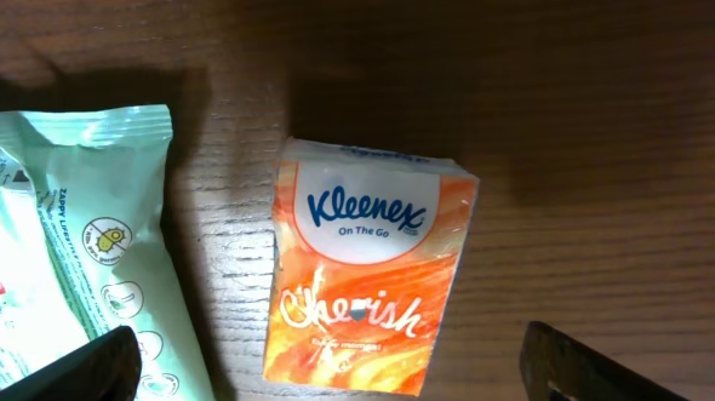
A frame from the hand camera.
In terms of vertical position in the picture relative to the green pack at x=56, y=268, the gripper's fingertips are further down.
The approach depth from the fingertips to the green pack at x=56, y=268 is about 0.8 in.
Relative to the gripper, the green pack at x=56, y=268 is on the left.
